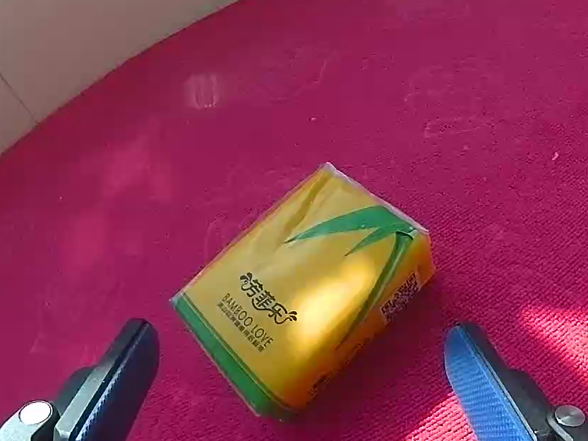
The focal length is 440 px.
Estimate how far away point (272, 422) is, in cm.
12.9
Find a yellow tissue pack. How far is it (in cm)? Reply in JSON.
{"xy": [307, 294], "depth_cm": 12.0}
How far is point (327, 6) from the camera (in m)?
0.28
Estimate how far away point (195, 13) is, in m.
0.34
